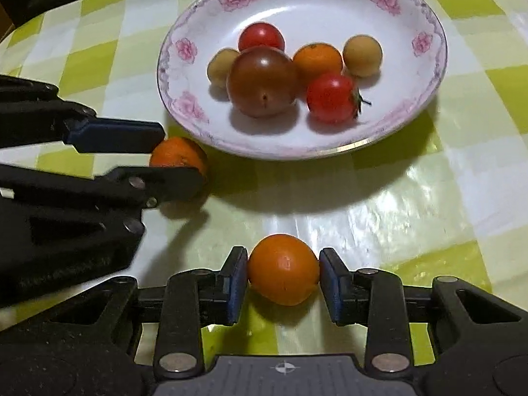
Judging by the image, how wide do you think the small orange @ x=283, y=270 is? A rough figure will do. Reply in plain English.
Around 3 centimeters across.

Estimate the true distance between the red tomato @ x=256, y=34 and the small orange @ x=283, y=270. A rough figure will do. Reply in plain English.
It's about 15 centimeters.

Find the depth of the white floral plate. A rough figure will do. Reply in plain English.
About 26 centimeters from the camera.

